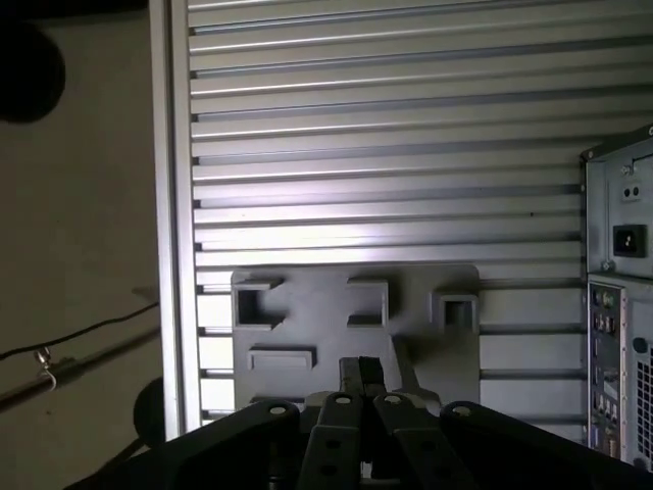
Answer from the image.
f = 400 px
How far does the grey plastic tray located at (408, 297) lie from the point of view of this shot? 13.8 inches
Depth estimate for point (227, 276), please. 14.7 inches
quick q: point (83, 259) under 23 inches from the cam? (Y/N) N
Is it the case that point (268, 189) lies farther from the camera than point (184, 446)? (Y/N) Y
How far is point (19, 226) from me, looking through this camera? 50.9 inches
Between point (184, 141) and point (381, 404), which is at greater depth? point (184, 141)
